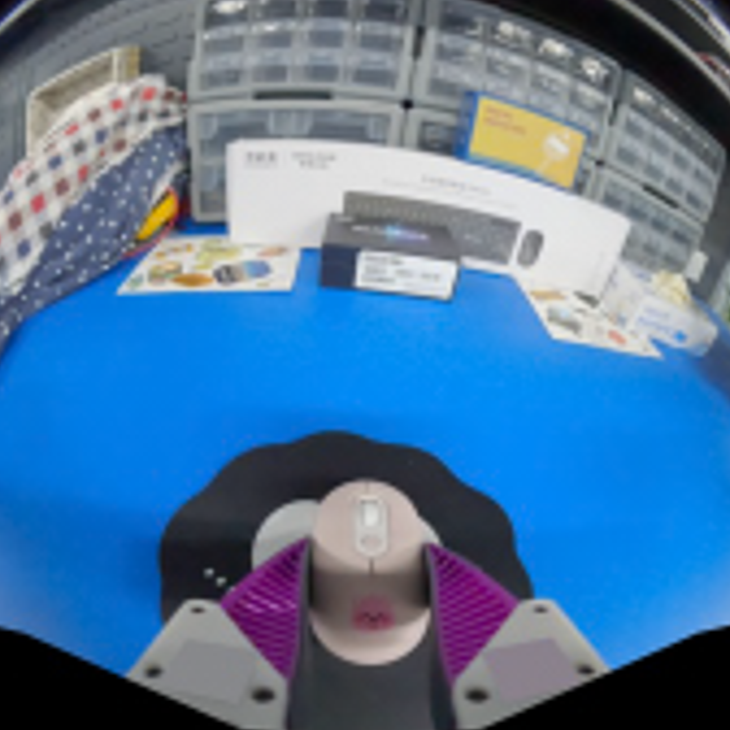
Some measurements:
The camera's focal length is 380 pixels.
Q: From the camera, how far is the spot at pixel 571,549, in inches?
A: 8
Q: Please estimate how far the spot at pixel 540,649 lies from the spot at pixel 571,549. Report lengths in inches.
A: 7
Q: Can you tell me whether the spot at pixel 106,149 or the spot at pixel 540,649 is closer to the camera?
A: spot at pixel 540,649
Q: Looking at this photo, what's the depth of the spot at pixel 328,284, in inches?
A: 16
